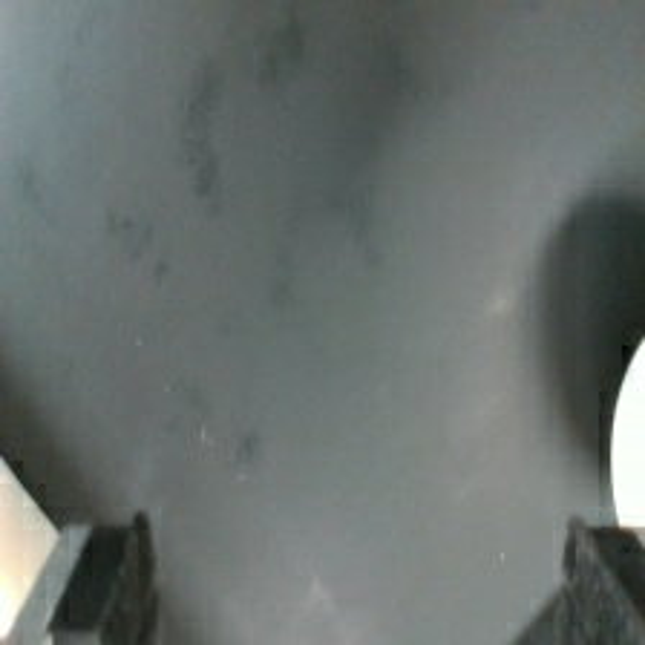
The spot at pixel (372, 493) has a depth from the camera of 16.2 cm.
The spot at pixel (116, 459) has a depth from the camera of 15.9 cm.
The spot at pixel (105, 378) has a depth from the camera of 15.3 cm.
